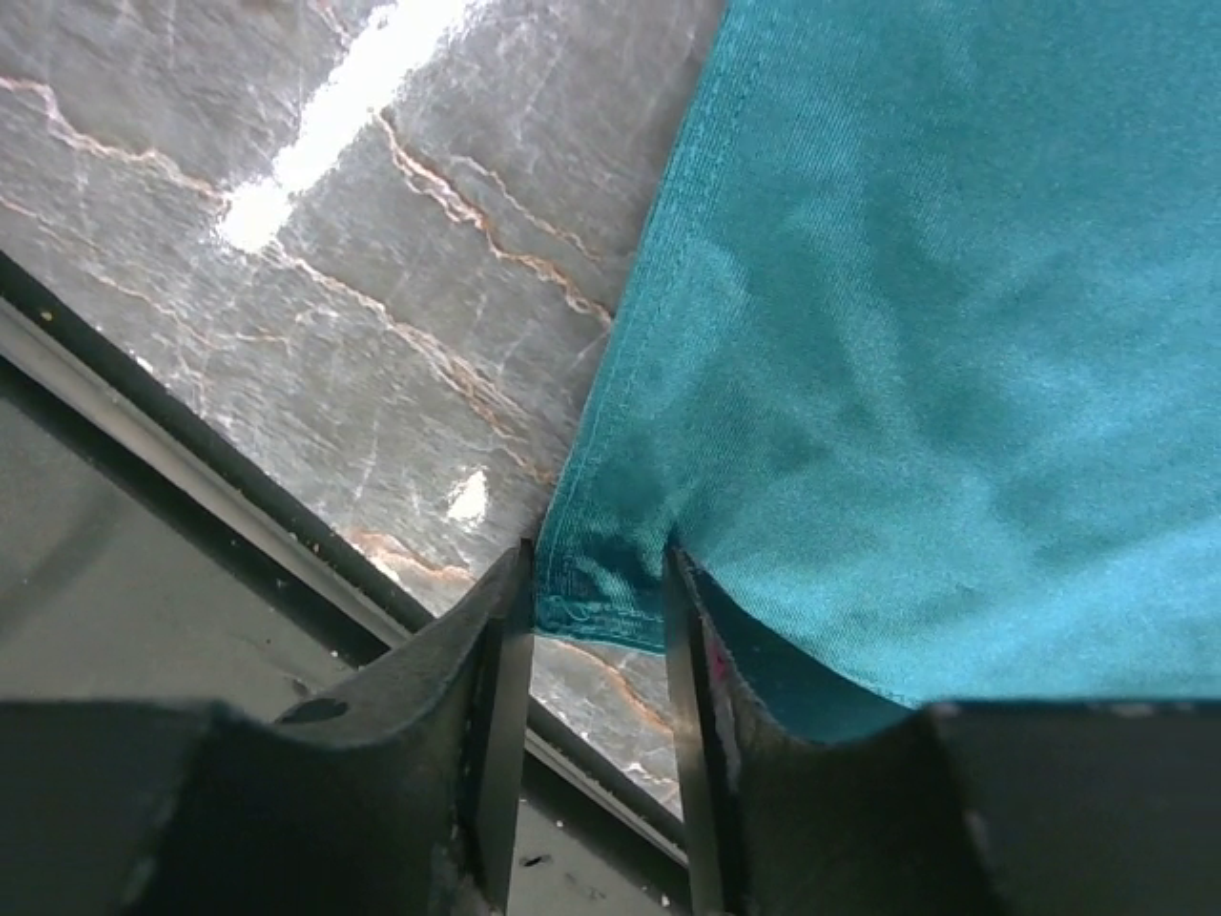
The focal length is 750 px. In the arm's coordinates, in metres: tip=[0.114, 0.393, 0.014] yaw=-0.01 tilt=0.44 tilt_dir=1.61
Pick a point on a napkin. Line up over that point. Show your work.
Napkin: pixel (897, 344)
Spot straight below the gripper: (597, 560)
Offset right in the image: about 0.053 m
Offset up in the image: about 0.046 m
Image right, in the arm's axes = (cos(yaw), sin(yaw)) = (cos(-0.01), sin(-0.01)) = (1.000, -0.010)
Image up, in the arm's axes = (-sin(yaw), cos(yaw)) = (0.010, 1.000)
Move = offset right * image right + offset up * image up = 0.053 * (1.000, -0.010) + 0.046 * (0.010, 1.000) = (0.053, 0.045) m
Target = tip + move = (0.114, 0.393) + (0.053, 0.045) = (0.167, 0.438) m
Distance to move = sqrt(0.053^2 + 0.045^2) = 0.070 m
Lined up before moving (within 0.02 m)? 0.070 >= 0.02, so no
